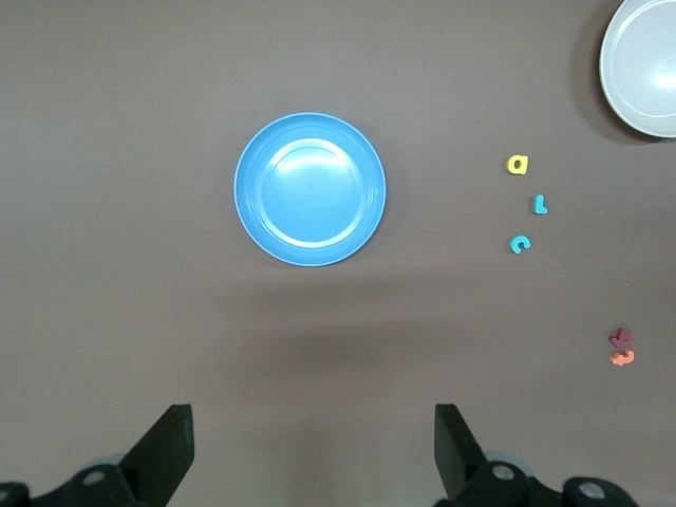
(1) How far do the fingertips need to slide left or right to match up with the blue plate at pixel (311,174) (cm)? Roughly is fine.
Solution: It comes to 3 cm left.
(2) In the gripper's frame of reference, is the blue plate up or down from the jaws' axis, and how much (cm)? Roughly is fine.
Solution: 14 cm up.
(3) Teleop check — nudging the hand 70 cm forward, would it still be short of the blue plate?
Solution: No.
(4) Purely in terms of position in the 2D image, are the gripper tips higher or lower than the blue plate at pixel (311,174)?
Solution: In the 2D image, the gripper tips appear lower than the blue plate at pixel (311,174).
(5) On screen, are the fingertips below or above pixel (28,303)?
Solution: The fingertips appear below pixel (28,303) in the photo.
